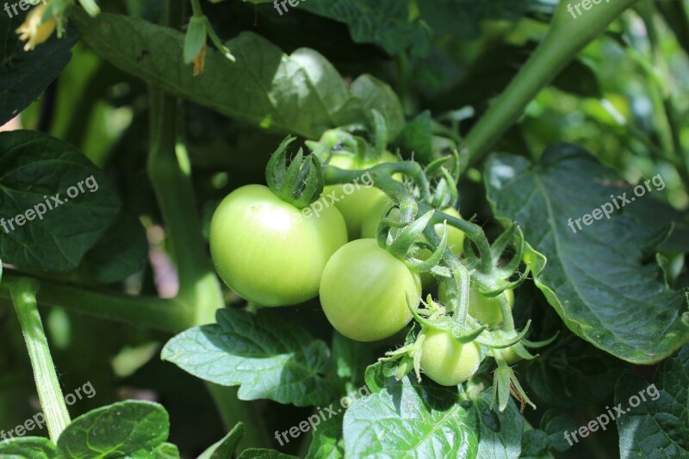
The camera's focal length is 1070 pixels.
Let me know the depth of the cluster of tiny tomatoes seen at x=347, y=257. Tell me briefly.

10.7 in.

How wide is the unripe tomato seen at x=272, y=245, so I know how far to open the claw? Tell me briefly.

My estimate is 1.2 in.

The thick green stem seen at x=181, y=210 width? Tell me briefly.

Best guess: 0.4 in.

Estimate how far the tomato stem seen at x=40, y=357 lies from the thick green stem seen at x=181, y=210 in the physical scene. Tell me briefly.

I get 3.3 in.

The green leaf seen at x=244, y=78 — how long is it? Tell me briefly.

4.1 in or so.

